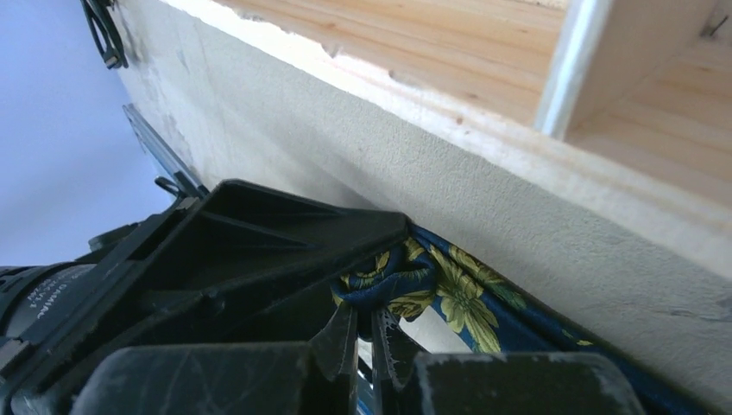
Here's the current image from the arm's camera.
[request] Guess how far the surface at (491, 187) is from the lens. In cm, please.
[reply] 11.5
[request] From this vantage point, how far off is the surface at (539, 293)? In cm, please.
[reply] 12.1
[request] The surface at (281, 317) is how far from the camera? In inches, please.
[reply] 6.3
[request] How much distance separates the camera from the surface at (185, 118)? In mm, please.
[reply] 371
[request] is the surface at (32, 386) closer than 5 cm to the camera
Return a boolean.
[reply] false
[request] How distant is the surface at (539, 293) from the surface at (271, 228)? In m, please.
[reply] 0.105
